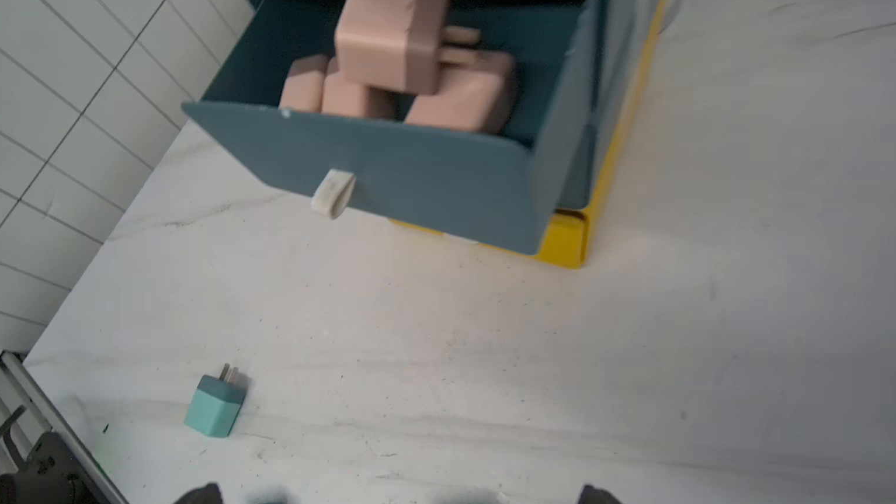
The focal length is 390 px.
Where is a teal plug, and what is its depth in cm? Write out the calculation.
Position in the image: (220, 395)
Opposite edges: (195, 391), (239, 409)
Size in the image = sqrt((239 - 195)**2 + (409 - 391)**2) = 48 px
Physical size ~ 4.4 cm
Distance from the camera = focal length * physical size / size in the image = 390 * 4.4 / 48 = 35.8 cm
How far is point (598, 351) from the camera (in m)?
0.289
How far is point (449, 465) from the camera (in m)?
0.295
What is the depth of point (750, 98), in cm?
32.0
